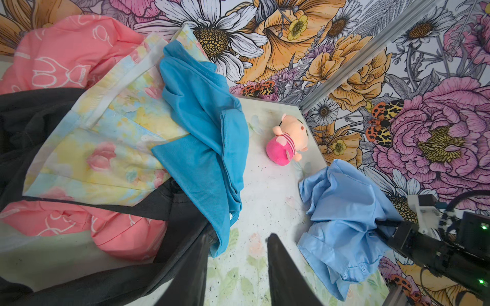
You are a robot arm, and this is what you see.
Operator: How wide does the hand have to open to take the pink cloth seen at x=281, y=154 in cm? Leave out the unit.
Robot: 8.7
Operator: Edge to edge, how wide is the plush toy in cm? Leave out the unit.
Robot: 11.6
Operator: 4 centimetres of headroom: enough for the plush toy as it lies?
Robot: no
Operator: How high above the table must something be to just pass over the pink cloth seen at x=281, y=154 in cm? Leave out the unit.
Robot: 7.0
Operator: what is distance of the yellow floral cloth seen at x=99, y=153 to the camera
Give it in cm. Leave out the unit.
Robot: 18.2
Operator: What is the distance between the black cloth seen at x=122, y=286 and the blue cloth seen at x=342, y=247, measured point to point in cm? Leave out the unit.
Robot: 43.8
